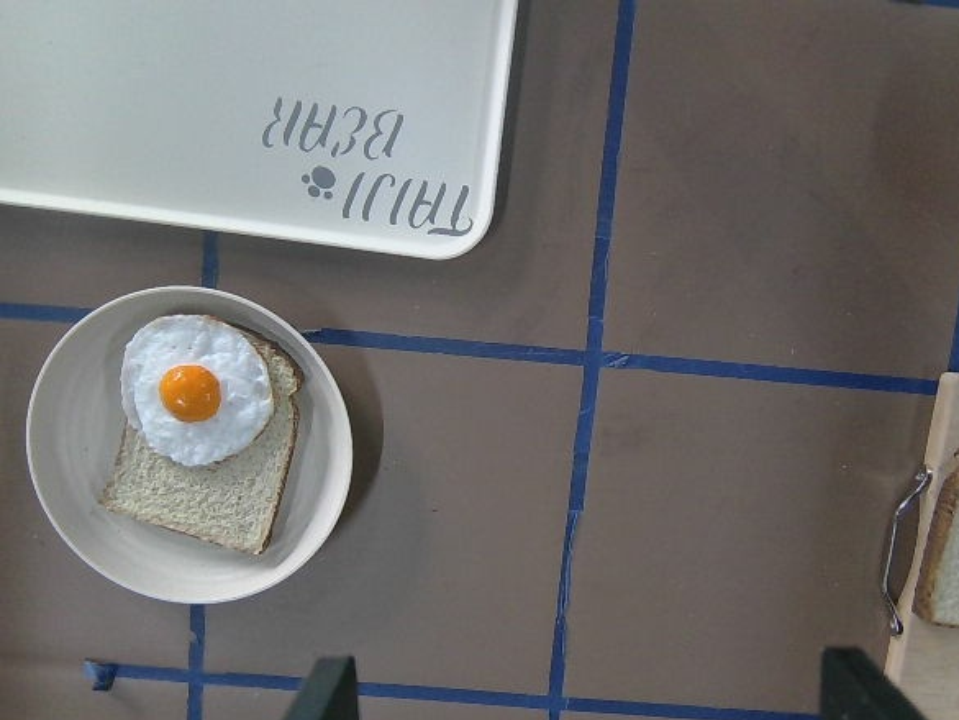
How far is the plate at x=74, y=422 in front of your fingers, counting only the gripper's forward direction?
12.6 in
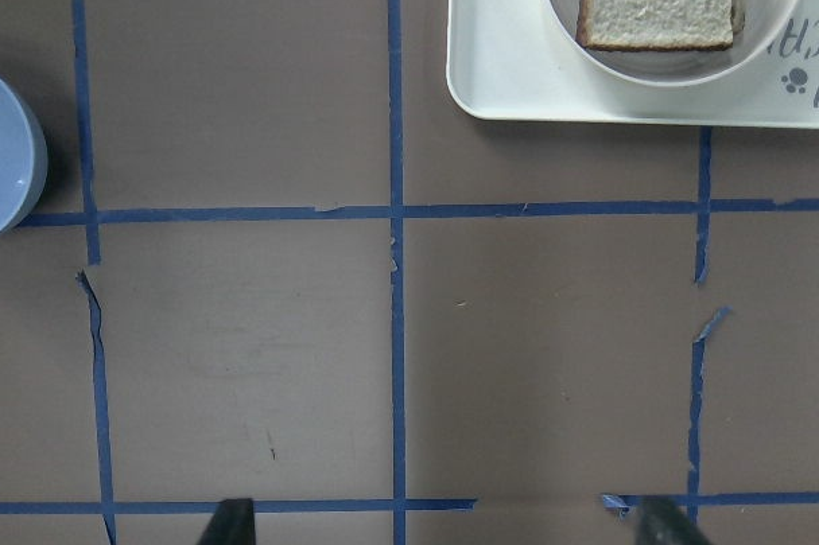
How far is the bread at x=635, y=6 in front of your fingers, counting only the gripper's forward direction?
12.2 in
